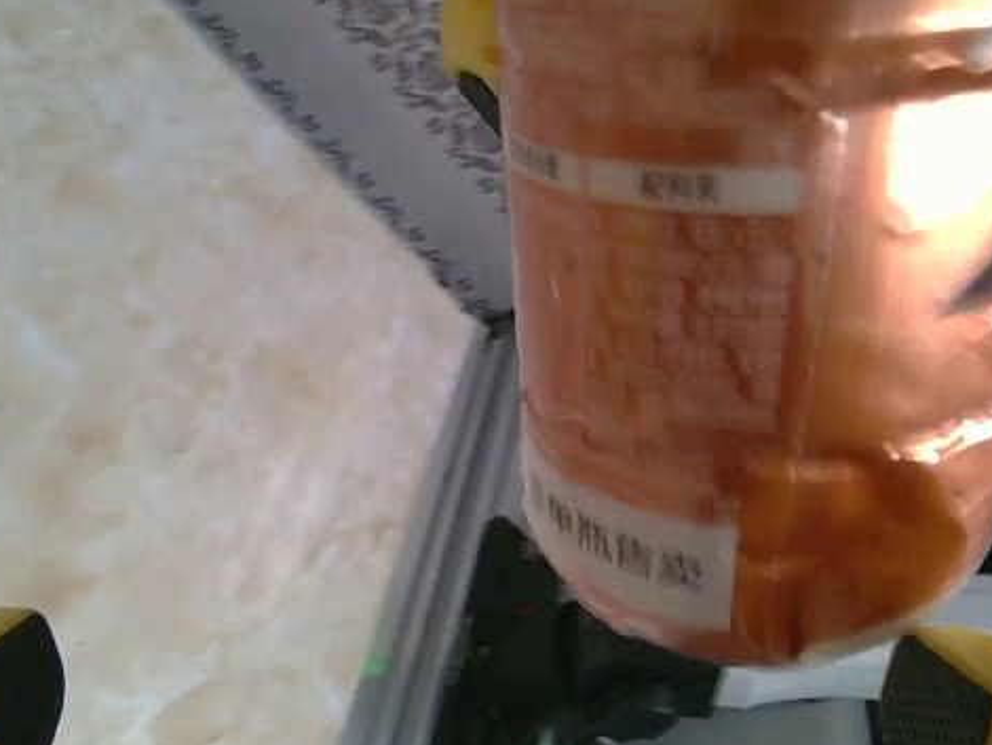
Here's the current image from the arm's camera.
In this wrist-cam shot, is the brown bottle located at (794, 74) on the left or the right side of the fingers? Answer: right
